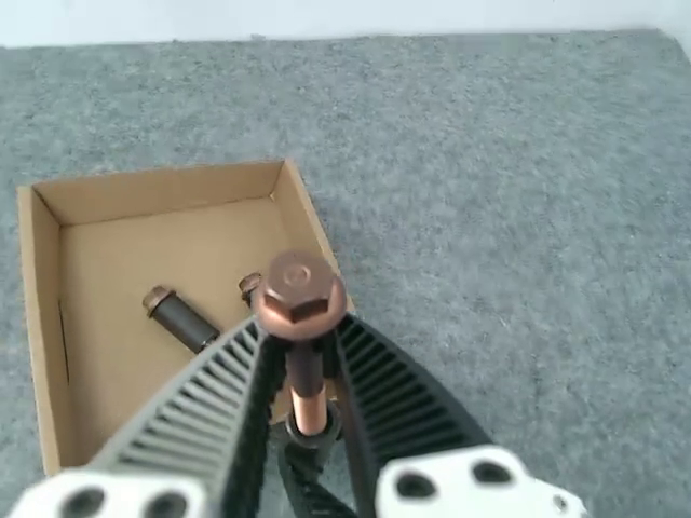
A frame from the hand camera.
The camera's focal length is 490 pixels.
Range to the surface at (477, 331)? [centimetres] 31.6 cm
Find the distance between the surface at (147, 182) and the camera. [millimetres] 274 mm
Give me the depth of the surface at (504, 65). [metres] 0.472 m
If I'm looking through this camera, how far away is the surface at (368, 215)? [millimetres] 344 mm
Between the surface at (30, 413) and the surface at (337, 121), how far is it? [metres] 0.277 m
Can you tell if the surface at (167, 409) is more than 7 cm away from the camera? yep
